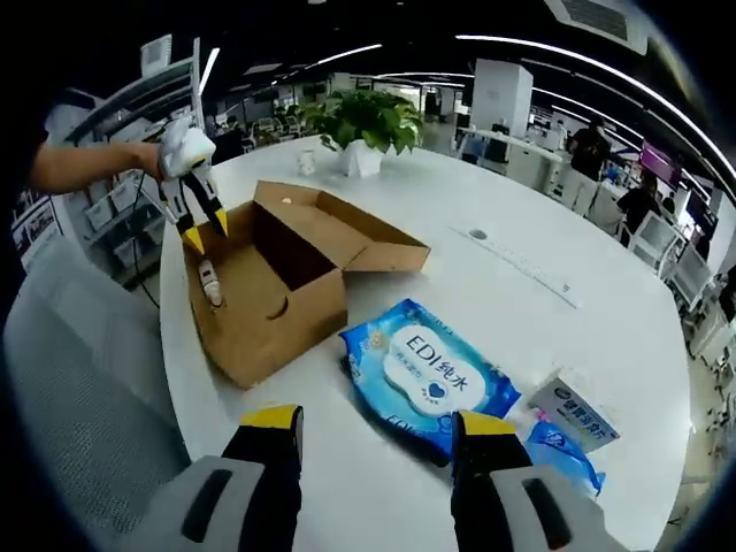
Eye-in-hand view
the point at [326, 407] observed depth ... 8.9 in.
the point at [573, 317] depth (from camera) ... 12.2 in.
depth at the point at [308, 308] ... 9.3 in.
